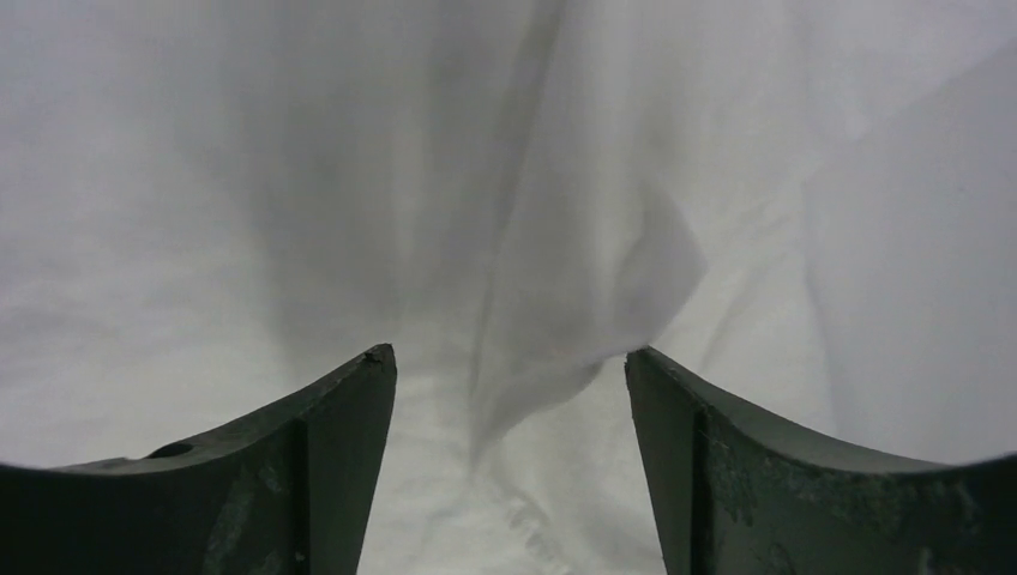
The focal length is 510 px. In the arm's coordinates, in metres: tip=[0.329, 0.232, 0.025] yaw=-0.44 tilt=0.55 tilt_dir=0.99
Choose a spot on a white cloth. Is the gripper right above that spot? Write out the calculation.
White cloth: pixel (316, 179)
Where the gripper would land: (503, 328)
Error right in the picture: about -0.054 m
Error up in the picture: about 0.050 m
Picture right, in the arm's axes = (cos(yaw), sin(yaw)) = (cos(-0.44), sin(-0.44)) = (0.905, -0.426)
Picture up, in the arm's axes = (-sin(yaw), cos(yaw)) = (0.426, 0.905)
Move = error right * picture right + error up * picture up = -0.054 * (0.905, -0.426) + 0.050 * (0.426, 0.905) = (-0.028, 0.068) m
New position = tip + move = (0.329, 0.232) + (-0.028, 0.068) = (0.301, 0.300) m
Length of the move = sqrt((-0.028)^2 + 0.068^2) = 0.074 m
Lined up (within 0.02 m)? 0.074 >= 0.02, so no
